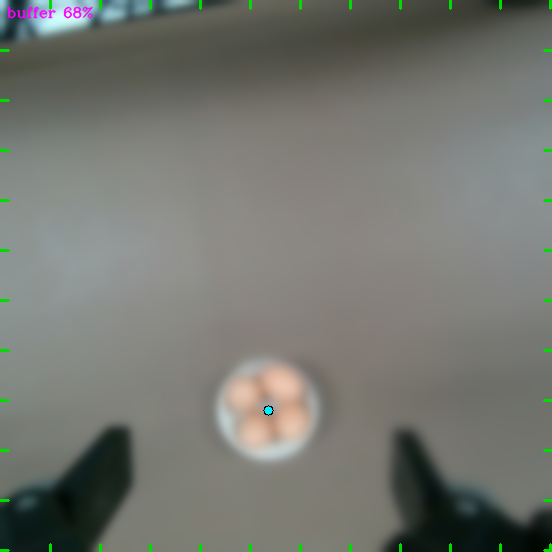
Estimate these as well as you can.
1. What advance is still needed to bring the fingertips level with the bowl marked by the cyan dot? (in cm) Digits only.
37.9
